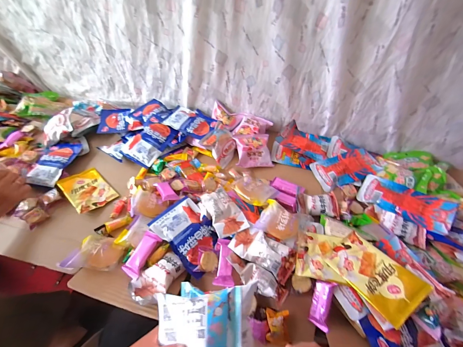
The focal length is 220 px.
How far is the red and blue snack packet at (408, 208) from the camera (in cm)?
58.1
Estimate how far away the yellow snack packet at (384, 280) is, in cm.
42.9
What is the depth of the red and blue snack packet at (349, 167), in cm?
67.4
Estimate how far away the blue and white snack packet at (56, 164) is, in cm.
67.3
